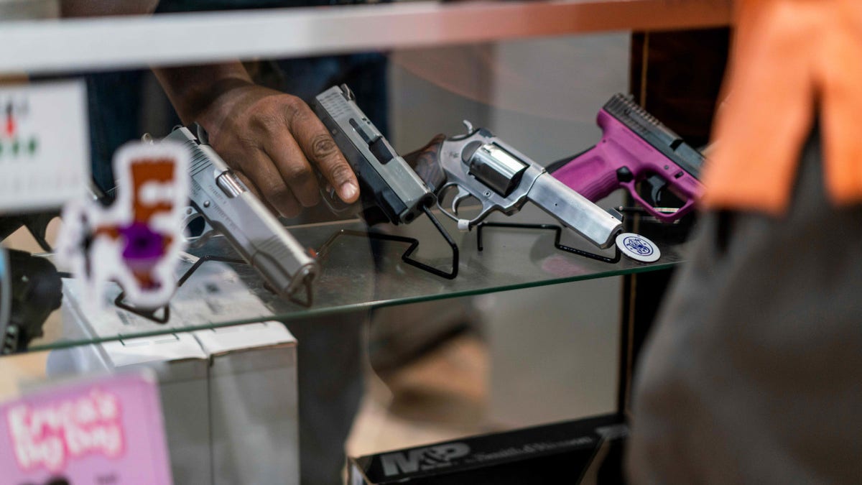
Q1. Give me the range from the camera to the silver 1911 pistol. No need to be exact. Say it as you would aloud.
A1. forty-three inches

